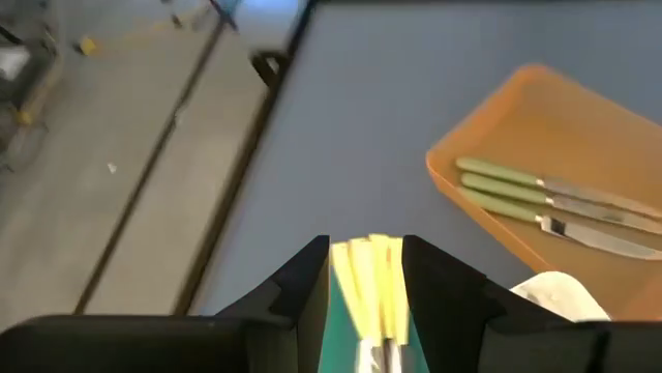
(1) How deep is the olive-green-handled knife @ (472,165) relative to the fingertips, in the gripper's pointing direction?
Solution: 32.2 cm
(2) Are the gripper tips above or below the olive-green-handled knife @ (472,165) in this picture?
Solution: below
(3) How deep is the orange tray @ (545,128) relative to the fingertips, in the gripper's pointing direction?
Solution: 34.2 cm
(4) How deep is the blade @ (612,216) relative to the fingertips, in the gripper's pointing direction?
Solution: 24.8 cm
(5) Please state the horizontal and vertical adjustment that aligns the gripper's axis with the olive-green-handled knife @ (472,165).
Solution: 16.7 cm to the right, then 6.2 cm down
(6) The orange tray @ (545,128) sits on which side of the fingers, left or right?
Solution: right
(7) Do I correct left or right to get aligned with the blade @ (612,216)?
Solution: right
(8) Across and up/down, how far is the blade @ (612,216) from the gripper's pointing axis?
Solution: 30.5 cm to the right, then 10.1 cm down
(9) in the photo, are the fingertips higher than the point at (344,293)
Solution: yes
